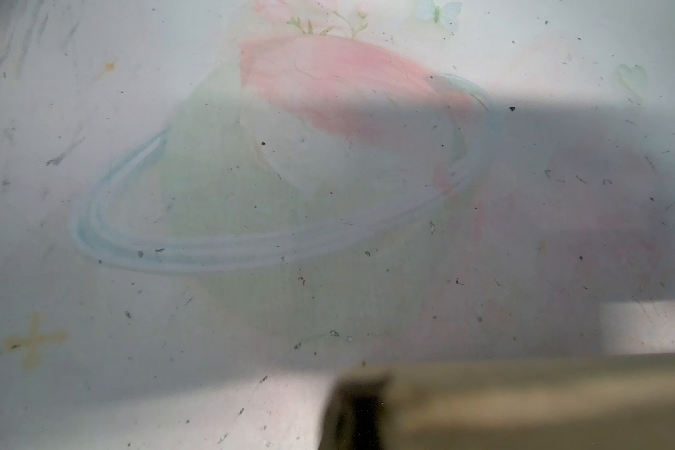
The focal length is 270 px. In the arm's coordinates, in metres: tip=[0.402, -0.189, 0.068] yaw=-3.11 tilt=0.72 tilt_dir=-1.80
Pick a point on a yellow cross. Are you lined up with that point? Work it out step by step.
Yellow cross: pixel (58, 336)
Spot straight below the gripper: (327, 365)
Error right in the image ≈ -0.133 m
Error up in the image ≈ 0.017 m
Image right, in the arm's axes = (cos(yaw), sin(yaw)) = (cos(-3.11), sin(-3.11)) = (-1.000, -0.032)
Image up, in the arm's axes = (-sin(yaw), cos(yaw)) = (0.032, -1.000)
Move = error right × image right + error up × image up = -0.133 × (-1.000, -0.032) + 0.017 × (0.032, -1.000) = (0.134, -0.013) m
Goal = tip + move = (0.402, -0.189) + (0.134, -0.013) = (0.536, -0.202) m
Distance to move = √(0.134² + (-0.013)²) = 0.135 m
Lined up (within 0.02 m)? 0.135 ≥ 0.02, so no
